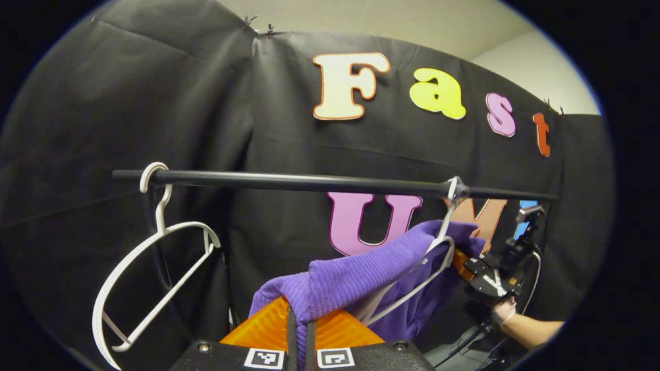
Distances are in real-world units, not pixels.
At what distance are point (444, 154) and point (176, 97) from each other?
784 millimetres

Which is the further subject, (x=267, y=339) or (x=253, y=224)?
(x=253, y=224)

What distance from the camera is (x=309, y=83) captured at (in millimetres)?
649

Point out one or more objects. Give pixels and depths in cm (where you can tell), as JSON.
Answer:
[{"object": "bare white hanger", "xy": [147, 285]}, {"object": "black rail", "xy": [302, 183], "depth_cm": 19.9}, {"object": "pale ceiling", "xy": [355, 2]}, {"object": "purple ribbed garment", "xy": [355, 278]}]

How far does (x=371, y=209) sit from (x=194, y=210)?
524 mm

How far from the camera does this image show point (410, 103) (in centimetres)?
62.8

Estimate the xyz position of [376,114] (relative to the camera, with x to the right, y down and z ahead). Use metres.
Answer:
(0.155, -0.262, 0.637)

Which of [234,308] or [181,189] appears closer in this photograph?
[181,189]

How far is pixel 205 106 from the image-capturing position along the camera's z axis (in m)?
0.450

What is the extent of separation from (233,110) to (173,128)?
254mm

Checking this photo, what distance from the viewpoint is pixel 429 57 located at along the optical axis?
615mm

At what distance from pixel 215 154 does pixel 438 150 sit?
68.1cm

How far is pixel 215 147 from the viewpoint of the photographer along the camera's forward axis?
0.513 meters

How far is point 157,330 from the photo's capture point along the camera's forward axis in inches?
10.23

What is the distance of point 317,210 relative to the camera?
2.167 ft

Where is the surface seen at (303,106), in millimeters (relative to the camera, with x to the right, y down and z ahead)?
(-81, -301, 652)

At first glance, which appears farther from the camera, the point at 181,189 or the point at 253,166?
the point at 253,166

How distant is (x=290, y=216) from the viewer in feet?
2.170
